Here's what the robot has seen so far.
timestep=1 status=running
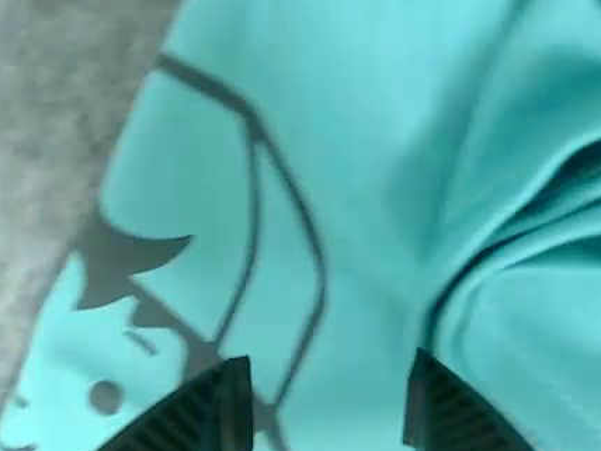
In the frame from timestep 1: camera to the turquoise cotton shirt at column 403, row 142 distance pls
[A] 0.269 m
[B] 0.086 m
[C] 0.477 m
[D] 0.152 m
D

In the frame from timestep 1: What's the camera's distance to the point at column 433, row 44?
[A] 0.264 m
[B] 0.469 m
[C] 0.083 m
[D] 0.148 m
D

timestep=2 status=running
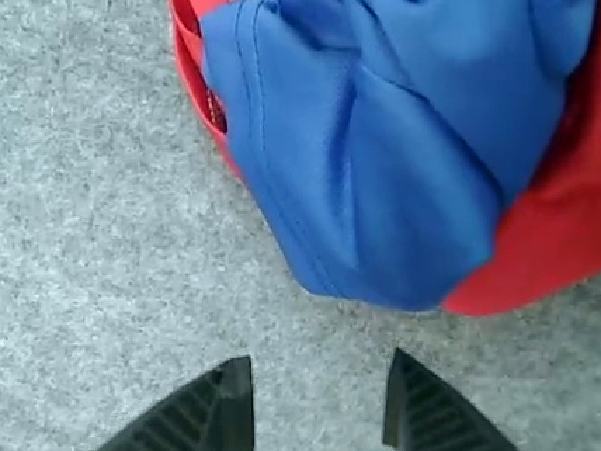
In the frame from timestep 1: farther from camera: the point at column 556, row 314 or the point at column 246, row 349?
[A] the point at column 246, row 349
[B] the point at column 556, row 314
A

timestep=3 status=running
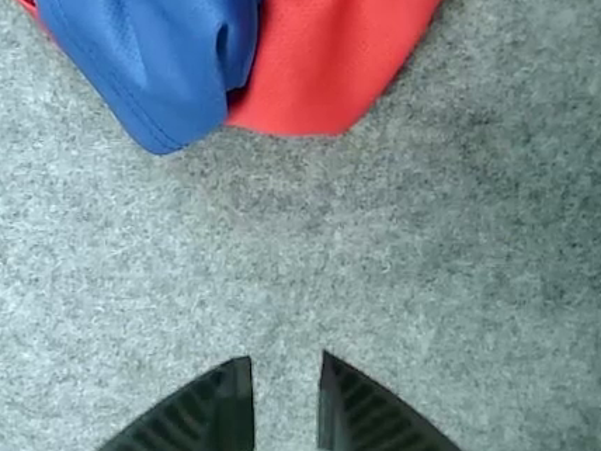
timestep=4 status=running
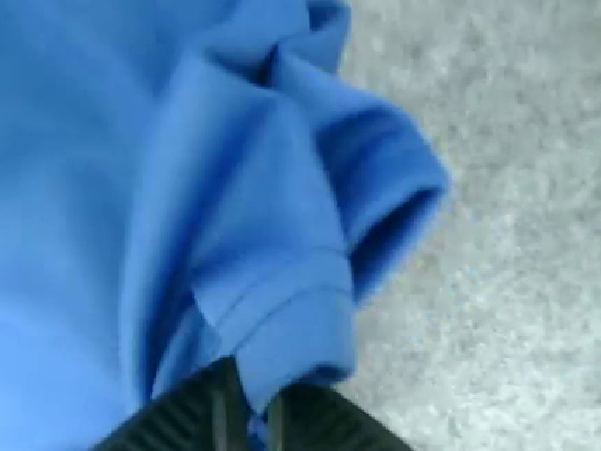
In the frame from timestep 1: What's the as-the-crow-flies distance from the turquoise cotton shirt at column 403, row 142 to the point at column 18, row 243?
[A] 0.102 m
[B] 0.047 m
A

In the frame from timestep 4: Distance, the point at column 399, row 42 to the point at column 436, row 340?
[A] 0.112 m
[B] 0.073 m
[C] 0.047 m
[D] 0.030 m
B

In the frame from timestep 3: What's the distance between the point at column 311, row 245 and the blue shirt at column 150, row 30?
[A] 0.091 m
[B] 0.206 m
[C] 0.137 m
A

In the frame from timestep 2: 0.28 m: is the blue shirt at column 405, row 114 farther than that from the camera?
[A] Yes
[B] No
B

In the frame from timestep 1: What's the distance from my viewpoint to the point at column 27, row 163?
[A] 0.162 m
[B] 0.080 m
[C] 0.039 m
A

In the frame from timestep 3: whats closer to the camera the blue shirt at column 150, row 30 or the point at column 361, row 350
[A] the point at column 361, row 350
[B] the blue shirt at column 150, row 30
B

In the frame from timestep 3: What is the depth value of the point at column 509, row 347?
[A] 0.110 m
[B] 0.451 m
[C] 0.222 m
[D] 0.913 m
C

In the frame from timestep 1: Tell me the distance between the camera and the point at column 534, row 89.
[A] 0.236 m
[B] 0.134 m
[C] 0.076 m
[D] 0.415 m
B

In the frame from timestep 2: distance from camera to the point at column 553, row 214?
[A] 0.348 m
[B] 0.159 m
B

